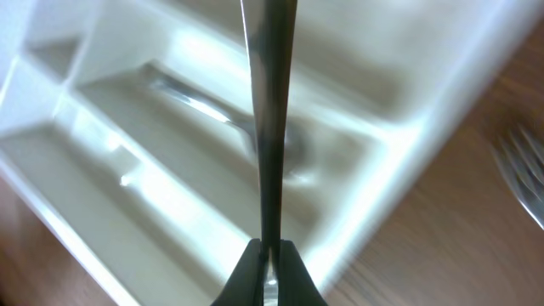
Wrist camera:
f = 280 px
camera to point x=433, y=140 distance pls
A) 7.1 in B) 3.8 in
A
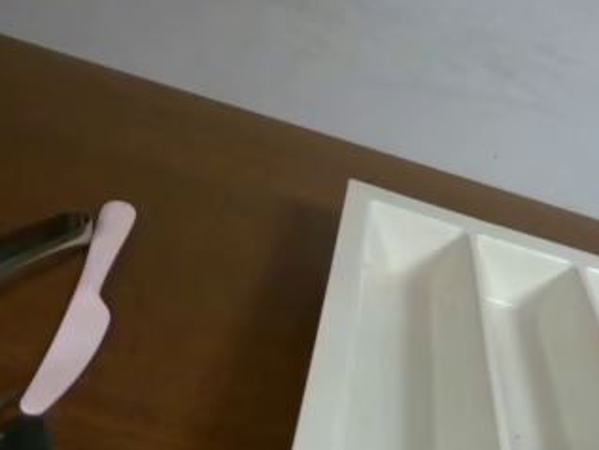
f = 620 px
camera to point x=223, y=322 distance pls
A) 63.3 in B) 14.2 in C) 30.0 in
B
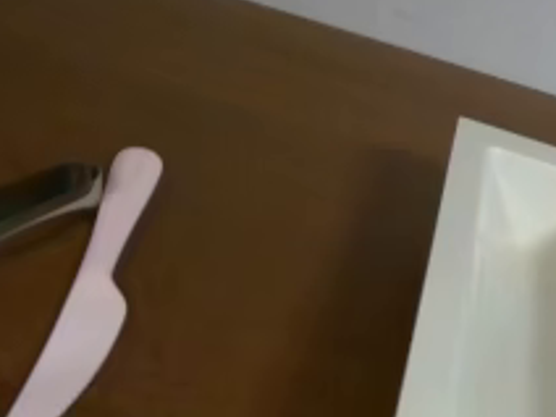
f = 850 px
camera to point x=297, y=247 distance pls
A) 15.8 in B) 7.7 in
A
